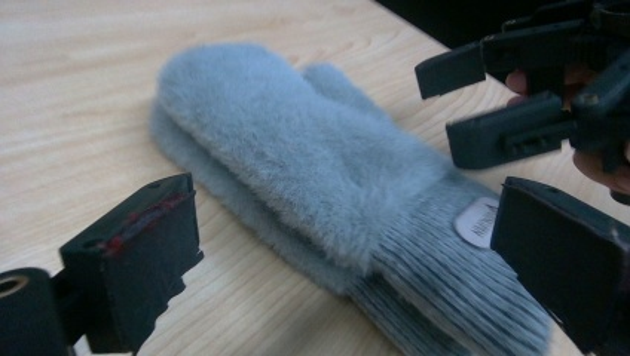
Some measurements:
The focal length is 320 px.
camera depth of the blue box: not in frame
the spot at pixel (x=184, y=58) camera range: 17.5 cm
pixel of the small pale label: (x=476, y=221)
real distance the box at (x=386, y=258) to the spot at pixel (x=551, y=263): no box in view
